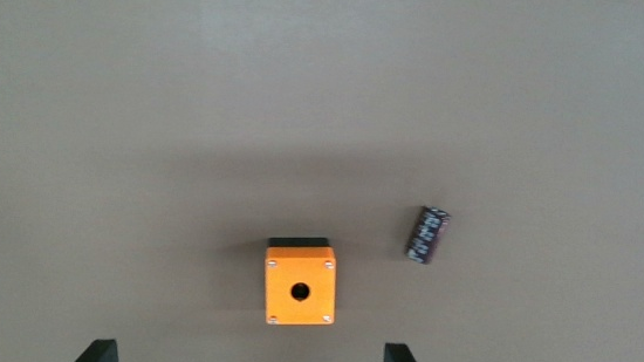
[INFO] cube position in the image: column 301, row 285
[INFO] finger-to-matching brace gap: Not in this picture.
